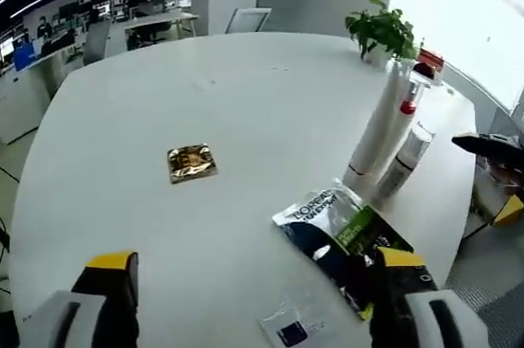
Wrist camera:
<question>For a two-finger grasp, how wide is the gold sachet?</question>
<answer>6.6 centimetres.</answer>
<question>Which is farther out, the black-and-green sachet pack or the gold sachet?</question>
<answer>The gold sachet.</answer>
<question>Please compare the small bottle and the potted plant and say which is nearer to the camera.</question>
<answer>The small bottle.</answer>
